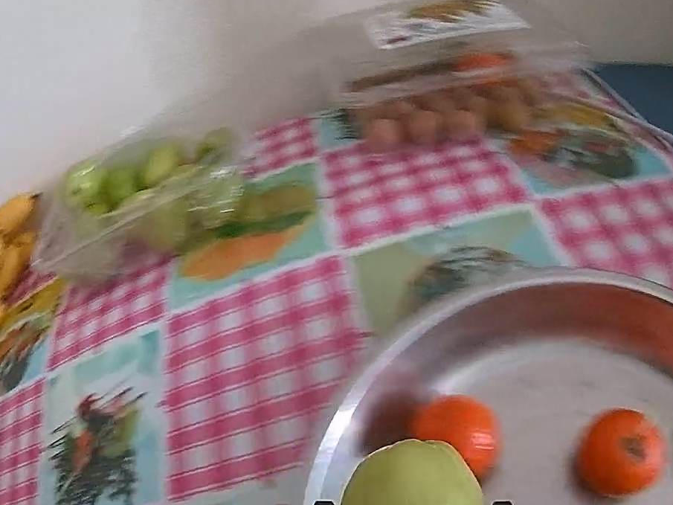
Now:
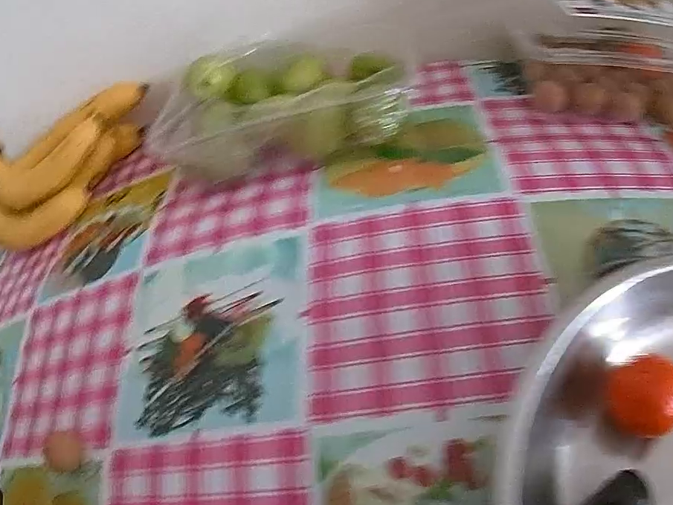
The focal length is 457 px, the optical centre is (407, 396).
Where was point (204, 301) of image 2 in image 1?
[91, 400]
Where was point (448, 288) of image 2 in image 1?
[275, 359]
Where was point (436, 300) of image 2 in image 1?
[266, 372]
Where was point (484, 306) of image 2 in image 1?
[307, 371]
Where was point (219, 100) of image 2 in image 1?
[90, 206]
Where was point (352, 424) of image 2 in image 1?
[201, 499]
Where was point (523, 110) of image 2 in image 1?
[361, 155]
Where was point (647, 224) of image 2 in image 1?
[477, 249]
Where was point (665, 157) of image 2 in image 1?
[504, 169]
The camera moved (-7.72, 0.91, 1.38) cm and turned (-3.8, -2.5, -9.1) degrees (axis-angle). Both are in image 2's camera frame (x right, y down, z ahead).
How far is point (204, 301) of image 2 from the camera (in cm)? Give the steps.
Same point in image 1: (91, 400)
Lens distortion: too large to triangulate
Depth by eye: about 24.6 cm
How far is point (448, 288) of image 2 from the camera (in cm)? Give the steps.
Same point in image 1: (275, 359)
Lens distortion: small
Without the rotation = (275, 359) rotated by (3.8, 2.5, 9.1) degrees = (305, 310)
Disparity in x = 305 - 448 = -143 px
Pixels from centre = 305 - 407 = -102 px
Depth = (focal length * move right - pixels from centre * move ahead) / disparity = (457 * (-7.72) - (-102) * 1.38) / (-143) = (-3528.04 - (-140.76)) / (-143) = -3387.28 / (-143) = 23.7 cm
